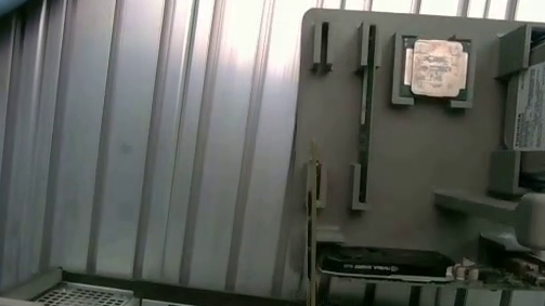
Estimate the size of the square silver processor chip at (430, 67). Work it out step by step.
True size ≈ 4.8 cm
Opposite edges: (405, 65), (466, 70)
Size in the image = √((466 − 405)² + (70 − 65)²) = 61 px
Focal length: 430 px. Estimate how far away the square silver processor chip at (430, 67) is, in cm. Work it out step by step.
Depth = focal length × true size ÷ size in the image = 430 × 4.8 ÷ 61 = 33.8 cm
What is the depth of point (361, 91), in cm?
34.5
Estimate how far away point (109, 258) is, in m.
0.357
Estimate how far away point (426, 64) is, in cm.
33.2
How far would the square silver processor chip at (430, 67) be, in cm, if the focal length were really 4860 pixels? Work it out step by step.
Depth = focal length × true size ÷ size in the image = 4860 × 4.8 ÷ 61 = 382.4 cm
